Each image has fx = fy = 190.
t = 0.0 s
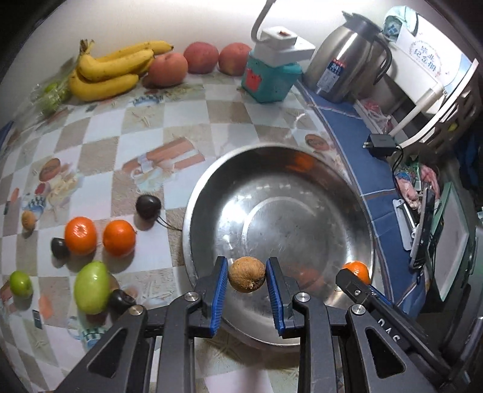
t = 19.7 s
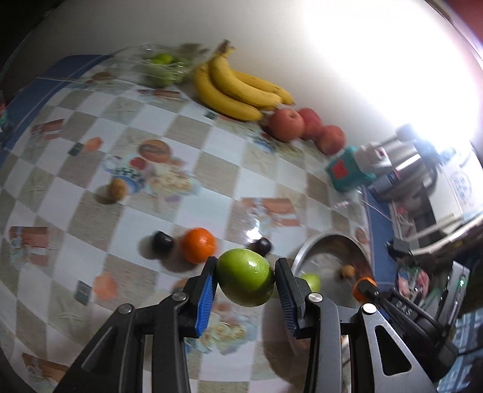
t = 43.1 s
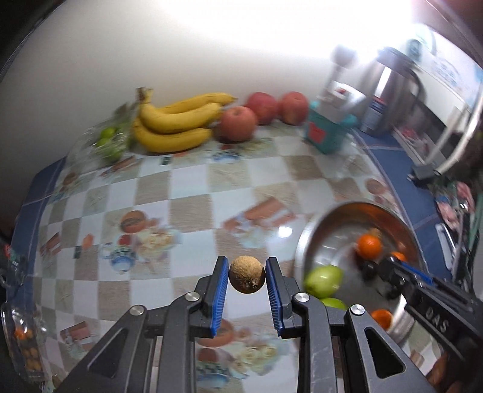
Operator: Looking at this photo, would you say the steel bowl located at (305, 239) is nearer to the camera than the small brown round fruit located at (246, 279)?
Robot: no
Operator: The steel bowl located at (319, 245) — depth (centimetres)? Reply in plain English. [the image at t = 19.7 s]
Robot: The estimated depth of the steel bowl located at (319, 245) from the camera is 27.4 cm.
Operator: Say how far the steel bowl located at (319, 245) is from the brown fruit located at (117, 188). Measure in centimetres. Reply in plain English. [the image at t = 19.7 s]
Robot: The actual distance between the steel bowl located at (319, 245) and the brown fruit located at (117, 188) is close to 29.3 cm.
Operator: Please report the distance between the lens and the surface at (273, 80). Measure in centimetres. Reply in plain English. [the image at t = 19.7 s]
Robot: The depth of the surface at (273, 80) is 35.1 cm.
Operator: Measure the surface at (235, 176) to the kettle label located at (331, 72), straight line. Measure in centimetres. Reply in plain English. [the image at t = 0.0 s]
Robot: The surface at (235, 176) and the kettle label located at (331, 72) are 37.4 cm apart.
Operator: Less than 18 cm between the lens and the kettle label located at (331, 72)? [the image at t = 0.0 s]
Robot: no
